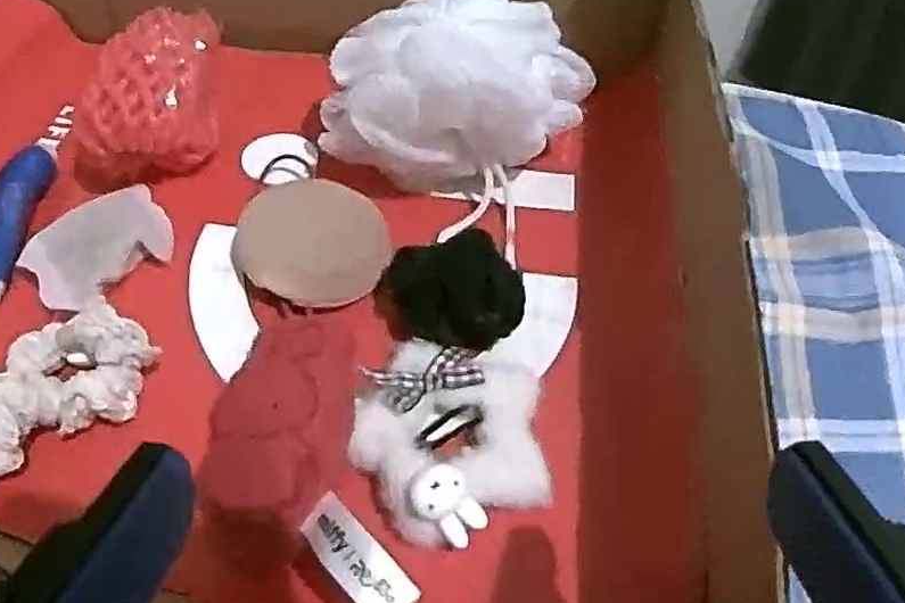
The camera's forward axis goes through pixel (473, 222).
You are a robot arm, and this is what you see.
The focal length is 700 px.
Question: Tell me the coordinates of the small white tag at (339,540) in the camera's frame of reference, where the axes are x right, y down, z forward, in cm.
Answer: (-3.1, 6.6, 14.7)

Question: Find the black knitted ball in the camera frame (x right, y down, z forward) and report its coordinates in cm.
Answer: (-0.7, 1.3, 20.8)

